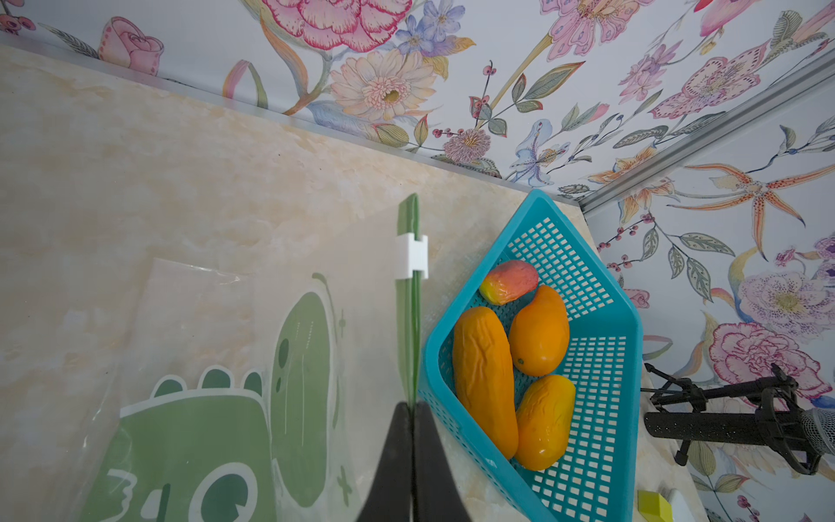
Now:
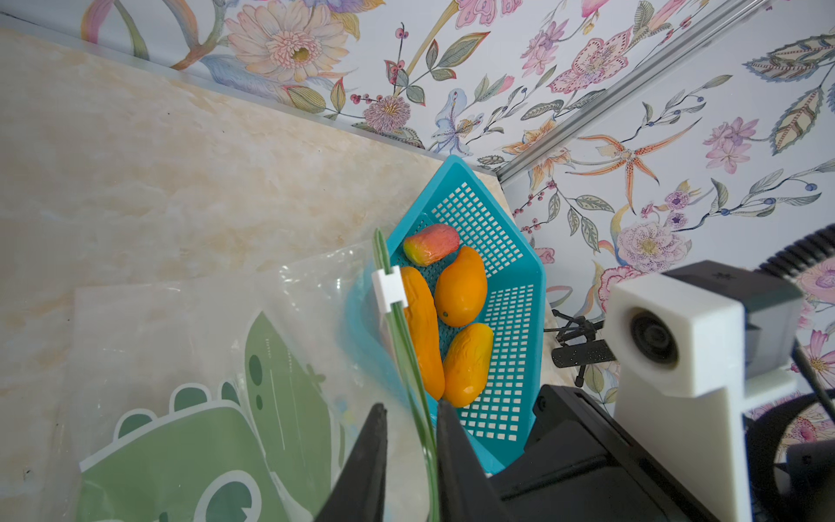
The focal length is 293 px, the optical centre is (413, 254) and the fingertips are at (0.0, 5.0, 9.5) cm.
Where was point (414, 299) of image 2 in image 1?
[489, 344]
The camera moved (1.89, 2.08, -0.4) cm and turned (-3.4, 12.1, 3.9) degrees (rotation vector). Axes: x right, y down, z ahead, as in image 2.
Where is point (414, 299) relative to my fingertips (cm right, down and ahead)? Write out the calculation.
Match in image 1: (489, 344)
Lens distortion: small, but non-square pixels can throw off triangulation
Depth by eye ~ 34.7 cm
Right of the camera ~ 0.1 cm
Down from the camera ~ 5.0 cm
Offset = (right, down, depth) - fingertips = (0.1, 5.0, 34.7) - (0.0, 5.0, 9.5) = (0.1, 0.0, 25.2) cm
Is that point where the fingertips would close? no
